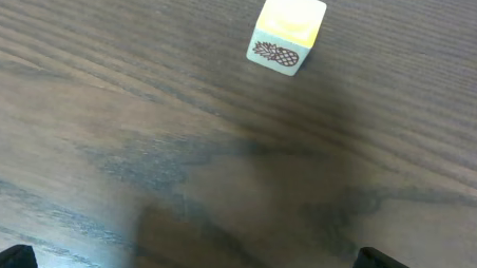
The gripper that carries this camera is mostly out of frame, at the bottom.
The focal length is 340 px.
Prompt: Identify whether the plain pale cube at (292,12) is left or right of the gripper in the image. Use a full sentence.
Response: In this image, the plain pale cube at (292,12) sits on the gripper's right.

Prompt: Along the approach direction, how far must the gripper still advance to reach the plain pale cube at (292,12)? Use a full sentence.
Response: Counting only the direction the gripper points, the plain pale cube at (292,12) is ahead of the jaw tips by 11.1 cm.

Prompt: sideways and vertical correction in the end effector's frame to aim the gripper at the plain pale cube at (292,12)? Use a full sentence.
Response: Aligning the claw with the plain pale cube at (292,12) in gripper coordinates takes 5.1 cm to the right and 5.6 cm up.

